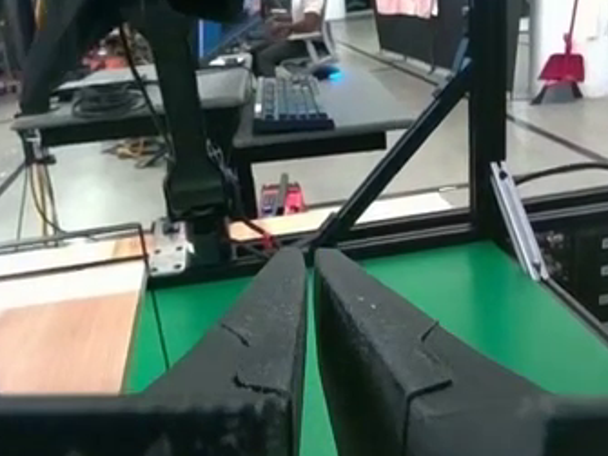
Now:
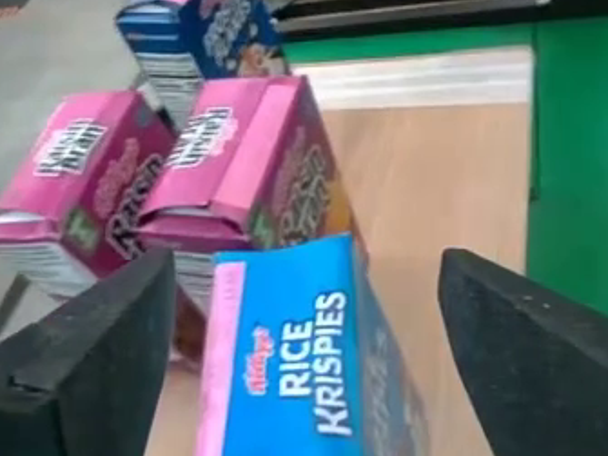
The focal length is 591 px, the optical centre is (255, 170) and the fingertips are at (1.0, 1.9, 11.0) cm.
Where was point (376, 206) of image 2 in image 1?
[14, 362]
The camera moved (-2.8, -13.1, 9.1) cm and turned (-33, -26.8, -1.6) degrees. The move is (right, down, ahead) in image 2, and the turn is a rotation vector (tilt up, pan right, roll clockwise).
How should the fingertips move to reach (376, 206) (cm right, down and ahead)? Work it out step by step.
Match in image 1: (14, 362)
Lens distortion: small
Without the rotation = (14, 362) rotated by (33, 26.8, 1.6) degrees = (311, 2)
Shift in y = 2 − 206 = -204 px
Pixels from centre = 2 − 170 = -168 px
Depth = (focal length × move down − pixels from centre × move ahead) ÷ shift = (591 × (-13.1) − (-168) × 9.1) ÷ (-204) = (-7742.1 − (-1528.8)) ÷ (-204) = -6213.3 ÷ (-204) = 30.5 cm
Right of the camera = (x − centre x) × depth ÷ focal length = (376 − 255) × 30.5 ÷ 591 = 6.2 cm
Down from the camera = (y − centre y) × depth ÷ focal length = (206 − 170) × 30.5 ÷ 591 = 1.9 cm
Offset = (right, down, depth) − fingertips = (6.2, 1.9, 30.5) − (1.0, 1.9, 11.0) = (5.2, 0.0, 19.5) cm
Would closing now pinch that exact spot? no
